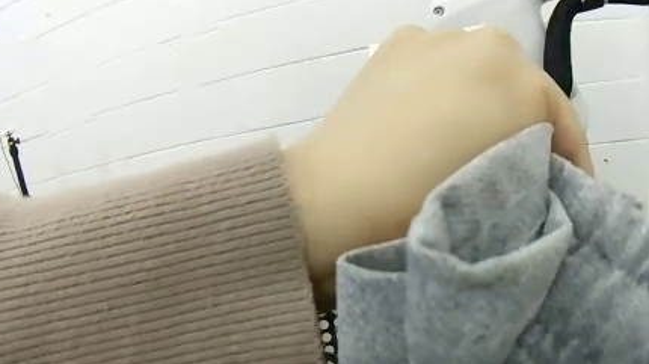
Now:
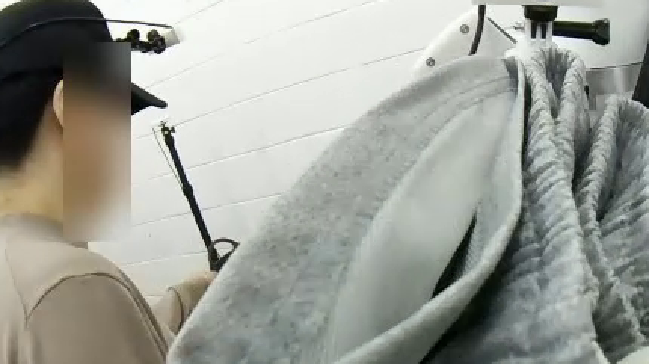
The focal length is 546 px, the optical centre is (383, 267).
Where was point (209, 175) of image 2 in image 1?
[51, 191]
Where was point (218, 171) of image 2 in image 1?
[62, 187]
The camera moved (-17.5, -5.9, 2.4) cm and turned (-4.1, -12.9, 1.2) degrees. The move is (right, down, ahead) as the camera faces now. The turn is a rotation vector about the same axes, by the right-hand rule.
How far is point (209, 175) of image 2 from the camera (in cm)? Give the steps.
Same point in image 1: (51, 191)
Lens distortion: too large to triangulate
Estimated depth: about 212.9 cm
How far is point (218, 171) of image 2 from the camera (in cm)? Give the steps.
Same point in image 1: (62, 187)
Lens distortion: too large to triangulate
Estimated depth: about 210.6 cm
